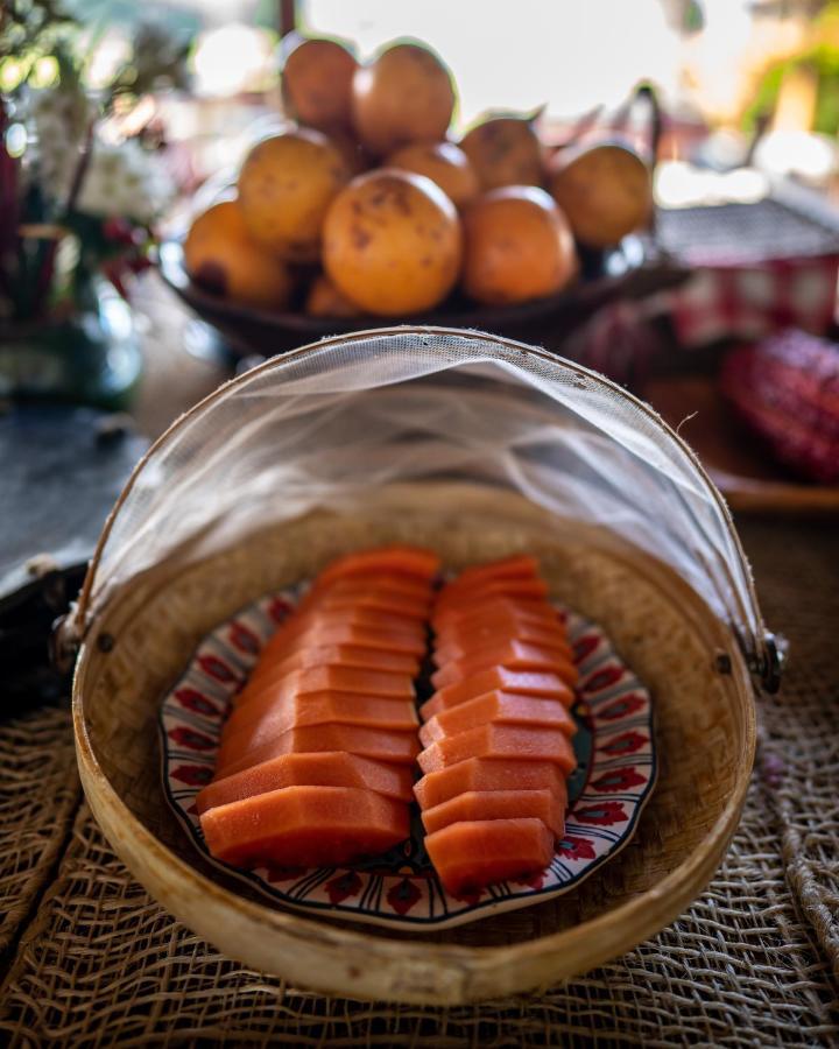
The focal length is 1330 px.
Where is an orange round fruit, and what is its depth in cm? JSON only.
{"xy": [393, 243], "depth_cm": 73.1}
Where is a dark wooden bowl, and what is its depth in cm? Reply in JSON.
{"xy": [452, 312], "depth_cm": 77.8}
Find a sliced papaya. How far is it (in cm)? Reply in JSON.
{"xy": [310, 776], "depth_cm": 57.4}
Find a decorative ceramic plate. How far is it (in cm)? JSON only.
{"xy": [408, 864], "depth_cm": 58.3}
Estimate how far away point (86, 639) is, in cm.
62.3
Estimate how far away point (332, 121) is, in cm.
84.4
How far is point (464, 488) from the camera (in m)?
0.770
